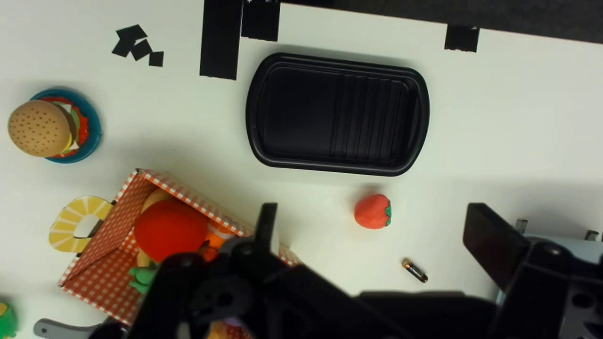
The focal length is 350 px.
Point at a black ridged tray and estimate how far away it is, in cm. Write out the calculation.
Location: (301, 115)
Edges: (246, 106), (427, 127)
Apparent size = √((427 − 246)² + (127 − 106)²) = 182 px
True size ≈ 25.6 cm
Distance = focal length × true size ÷ apparent size = 350 × 25.6 ÷ 182 = 49.2 cm
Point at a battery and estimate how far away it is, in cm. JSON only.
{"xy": [414, 270], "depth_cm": 56.8}
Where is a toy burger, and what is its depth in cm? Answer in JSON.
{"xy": [44, 127], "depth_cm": 42.2}
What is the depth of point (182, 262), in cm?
10.6
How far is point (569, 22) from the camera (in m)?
1.188
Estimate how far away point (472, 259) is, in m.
0.578
